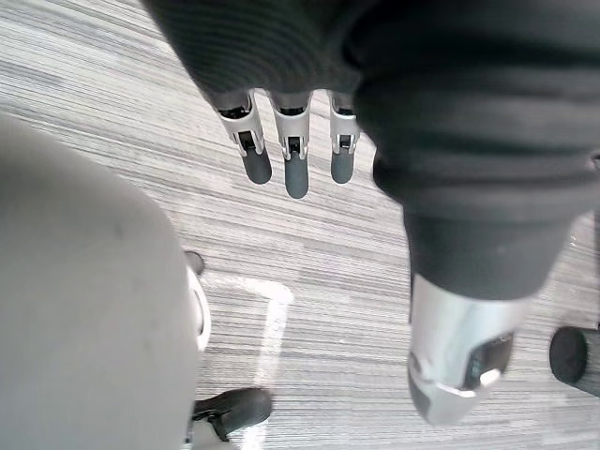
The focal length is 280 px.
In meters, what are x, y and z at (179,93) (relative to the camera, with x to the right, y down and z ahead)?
(-0.238, -0.257, 0.522)

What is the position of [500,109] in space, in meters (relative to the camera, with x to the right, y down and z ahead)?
(0.027, -0.017, 0.040)

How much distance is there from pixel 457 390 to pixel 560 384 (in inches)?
42.83

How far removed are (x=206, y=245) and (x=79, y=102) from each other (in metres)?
0.311

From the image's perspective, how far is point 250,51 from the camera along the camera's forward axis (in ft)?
0.251

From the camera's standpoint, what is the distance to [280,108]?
0.453 ft

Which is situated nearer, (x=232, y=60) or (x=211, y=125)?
(x=232, y=60)

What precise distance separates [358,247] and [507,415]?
61.6 centimetres

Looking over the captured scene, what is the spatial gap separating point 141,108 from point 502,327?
600 mm

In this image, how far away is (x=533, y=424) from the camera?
0.769 m

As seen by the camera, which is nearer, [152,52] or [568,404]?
[152,52]

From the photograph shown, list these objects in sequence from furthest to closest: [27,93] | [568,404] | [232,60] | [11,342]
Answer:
[568,404], [27,93], [11,342], [232,60]

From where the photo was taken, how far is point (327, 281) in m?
0.588

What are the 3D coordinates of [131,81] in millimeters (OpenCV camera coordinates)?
(-311, -267, 498)

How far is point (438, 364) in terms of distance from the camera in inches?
3.44

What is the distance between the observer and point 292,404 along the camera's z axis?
541 millimetres

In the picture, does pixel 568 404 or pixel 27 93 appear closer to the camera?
pixel 27 93

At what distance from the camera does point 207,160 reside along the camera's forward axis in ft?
1.727

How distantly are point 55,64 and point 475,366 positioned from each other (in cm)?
67.9

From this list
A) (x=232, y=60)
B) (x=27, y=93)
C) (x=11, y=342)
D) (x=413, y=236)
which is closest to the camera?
(x=413, y=236)

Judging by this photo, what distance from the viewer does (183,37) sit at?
0.253 ft

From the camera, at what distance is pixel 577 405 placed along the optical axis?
0.852 m
